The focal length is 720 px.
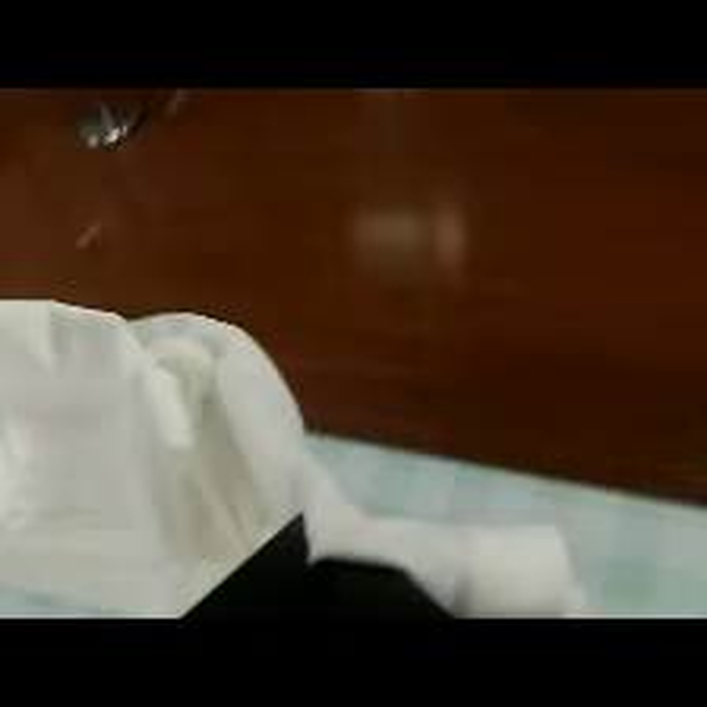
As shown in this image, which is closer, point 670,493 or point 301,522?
point 301,522

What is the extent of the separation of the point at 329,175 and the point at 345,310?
0.653ft

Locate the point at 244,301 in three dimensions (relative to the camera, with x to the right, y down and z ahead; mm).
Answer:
(-68, -100, 788)

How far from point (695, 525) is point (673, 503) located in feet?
0.081

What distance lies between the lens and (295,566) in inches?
6.21

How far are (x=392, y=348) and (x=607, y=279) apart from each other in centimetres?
20.5

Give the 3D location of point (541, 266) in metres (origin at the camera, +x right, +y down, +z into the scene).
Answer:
(0.223, -0.120, 0.689)

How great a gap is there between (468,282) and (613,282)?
0.428 feet

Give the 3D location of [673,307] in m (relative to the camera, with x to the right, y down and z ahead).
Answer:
(0.319, -0.074, 0.631)

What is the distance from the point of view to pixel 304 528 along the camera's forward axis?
0.180 meters

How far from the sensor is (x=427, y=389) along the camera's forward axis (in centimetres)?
69.0

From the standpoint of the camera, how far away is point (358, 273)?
75.7cm

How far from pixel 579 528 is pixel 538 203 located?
0.320m

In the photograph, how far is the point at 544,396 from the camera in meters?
0.654

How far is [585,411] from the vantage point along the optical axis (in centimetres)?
64.1

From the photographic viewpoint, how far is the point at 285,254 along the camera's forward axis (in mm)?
803

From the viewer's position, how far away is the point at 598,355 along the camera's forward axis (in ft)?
2.105

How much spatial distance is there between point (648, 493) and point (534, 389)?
0.434ft

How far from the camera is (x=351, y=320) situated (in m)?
0.731

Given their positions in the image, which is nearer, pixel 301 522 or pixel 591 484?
pixel 301 522

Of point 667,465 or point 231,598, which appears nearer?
point 231,598
